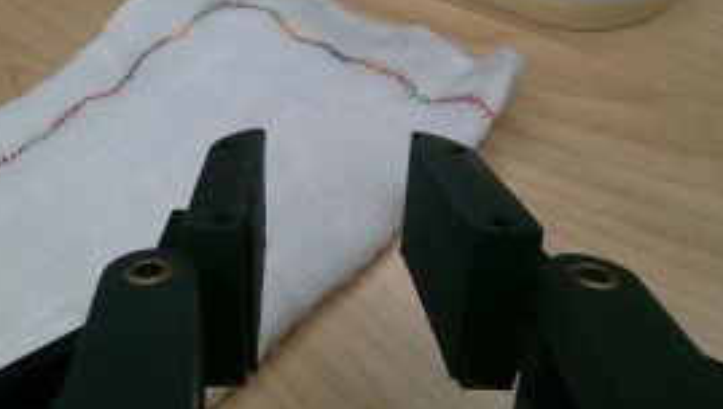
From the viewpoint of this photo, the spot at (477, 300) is 8 centimeters away.
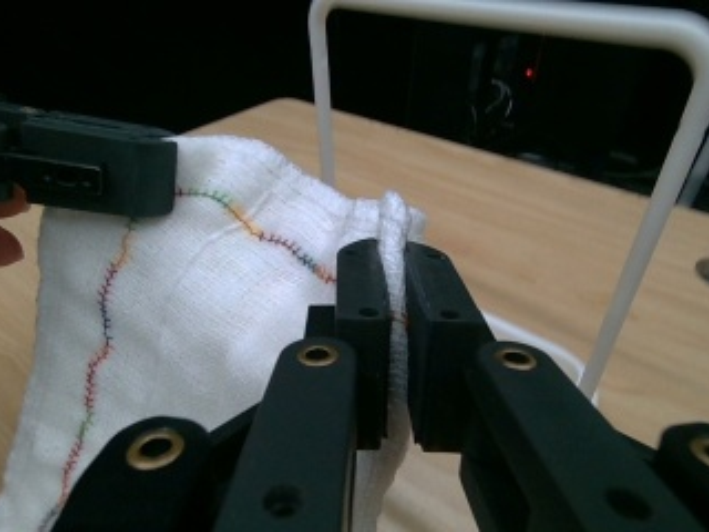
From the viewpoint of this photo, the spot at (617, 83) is 142 centimeters away.
